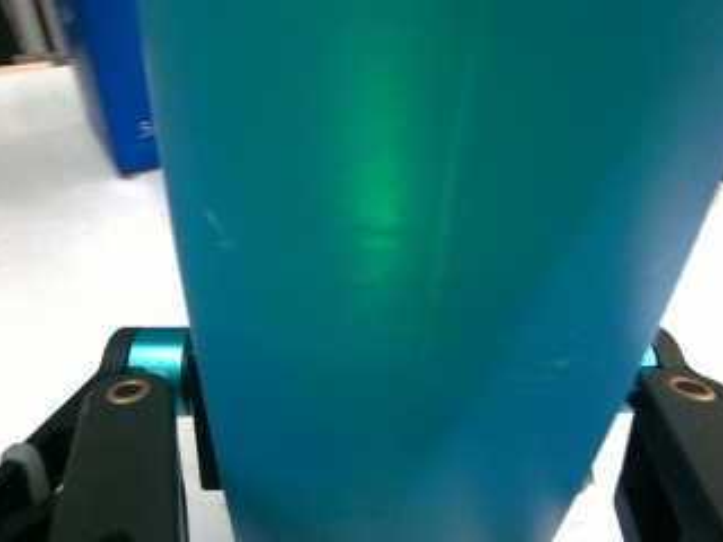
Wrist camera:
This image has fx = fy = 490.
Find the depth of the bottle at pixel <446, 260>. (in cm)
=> Roughly 4.9 cm from the viewpoint.
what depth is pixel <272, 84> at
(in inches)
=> 1.6 in or so.
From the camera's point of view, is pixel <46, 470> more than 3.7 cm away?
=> Yes
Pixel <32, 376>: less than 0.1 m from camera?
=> No
